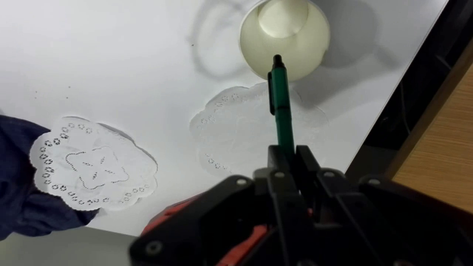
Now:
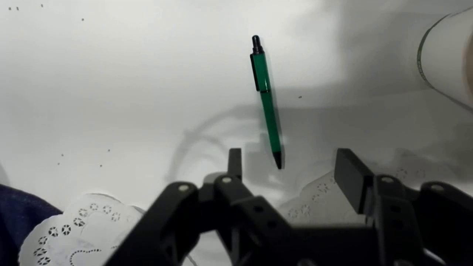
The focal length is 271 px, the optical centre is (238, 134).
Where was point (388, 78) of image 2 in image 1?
hidden
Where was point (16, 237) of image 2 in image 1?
[23, 149]
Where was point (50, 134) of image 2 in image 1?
[21, 77]
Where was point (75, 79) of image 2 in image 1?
[27, 37]
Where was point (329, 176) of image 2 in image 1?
[221, 96]
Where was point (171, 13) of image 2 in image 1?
out of view
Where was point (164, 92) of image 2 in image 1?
[96, 44]
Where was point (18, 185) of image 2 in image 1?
[9, 113]
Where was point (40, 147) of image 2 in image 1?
[18, 87]
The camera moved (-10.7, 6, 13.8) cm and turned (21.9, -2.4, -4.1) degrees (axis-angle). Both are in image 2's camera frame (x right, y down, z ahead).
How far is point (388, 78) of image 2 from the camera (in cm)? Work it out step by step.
Same point in image 1: hidden, so can't triangulate
Depth ≈ 25.1 cm
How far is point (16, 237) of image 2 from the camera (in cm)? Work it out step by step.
Same point in image 1: (23, 149)
Lens distortion: small
Without the rotation = (23, 149) rotated by (-21.9, 2.4, 4.1) degrees = (19, 241)
Shift in y = 241 - 237 = 4 px, too small to triangulate
Depth ≈ 37.4 cm
